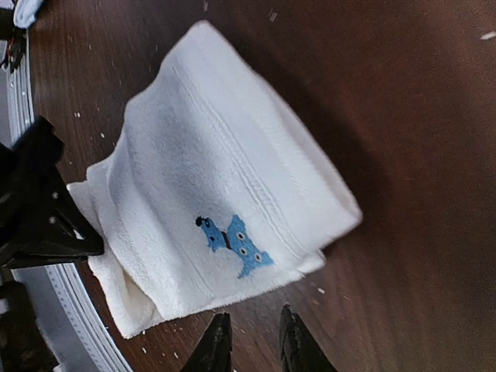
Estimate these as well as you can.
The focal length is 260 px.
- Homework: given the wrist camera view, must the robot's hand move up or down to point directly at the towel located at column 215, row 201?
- up
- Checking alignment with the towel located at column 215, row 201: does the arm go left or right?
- left
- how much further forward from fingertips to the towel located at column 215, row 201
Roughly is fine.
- roughly 6cm
